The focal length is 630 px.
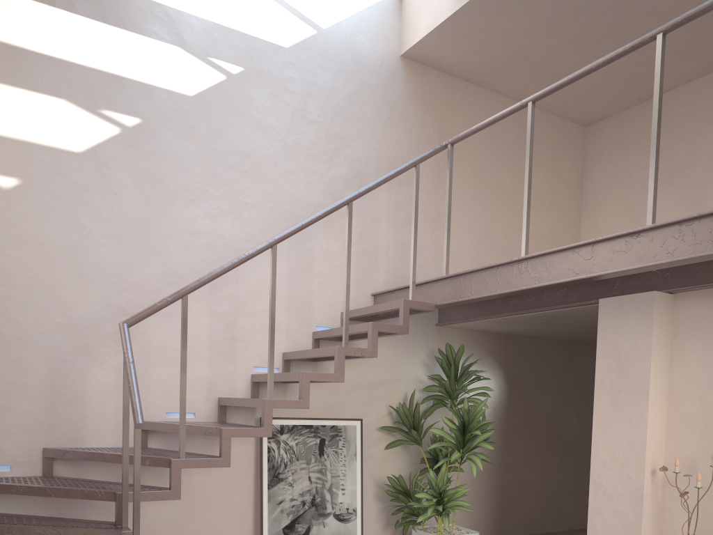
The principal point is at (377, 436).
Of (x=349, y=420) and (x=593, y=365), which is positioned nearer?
(x=349, y=420)

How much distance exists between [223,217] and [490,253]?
2.61 m

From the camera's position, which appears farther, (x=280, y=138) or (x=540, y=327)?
(x=540, y=327)

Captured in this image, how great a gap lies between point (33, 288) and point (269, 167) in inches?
76.0

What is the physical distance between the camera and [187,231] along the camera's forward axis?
4526 mm

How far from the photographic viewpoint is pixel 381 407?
18.0ft

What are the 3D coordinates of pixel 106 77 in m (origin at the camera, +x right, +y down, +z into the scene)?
(-1.80, -2.38, 4.19)

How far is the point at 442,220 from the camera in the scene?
5707mm

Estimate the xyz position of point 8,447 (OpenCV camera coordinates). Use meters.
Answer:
(-2.36, 0.07, 4.02)

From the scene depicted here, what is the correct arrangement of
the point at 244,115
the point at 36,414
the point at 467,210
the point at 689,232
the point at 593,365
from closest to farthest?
the point at 689,232 < the point at 36,414 < the point at 244,115 < the point at 467,210 < the point at 593,365

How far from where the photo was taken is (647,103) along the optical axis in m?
5.99

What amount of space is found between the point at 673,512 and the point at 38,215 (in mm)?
4371

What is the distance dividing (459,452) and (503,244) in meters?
2.36

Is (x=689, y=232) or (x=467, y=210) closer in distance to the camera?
(x=689, y=232)

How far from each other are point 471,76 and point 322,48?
1464 mm

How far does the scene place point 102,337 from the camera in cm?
427

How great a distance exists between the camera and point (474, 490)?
6.11m

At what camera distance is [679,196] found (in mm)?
5716

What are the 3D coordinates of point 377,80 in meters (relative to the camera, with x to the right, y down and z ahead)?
(0.00, -2.97, 5.26)

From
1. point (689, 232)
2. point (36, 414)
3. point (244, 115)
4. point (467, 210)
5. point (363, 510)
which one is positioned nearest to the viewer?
point (689, 232)

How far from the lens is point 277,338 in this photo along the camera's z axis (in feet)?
16.2

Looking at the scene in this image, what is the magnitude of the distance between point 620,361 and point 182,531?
10.6 ft

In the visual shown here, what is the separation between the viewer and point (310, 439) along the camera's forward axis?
5014 millimetres
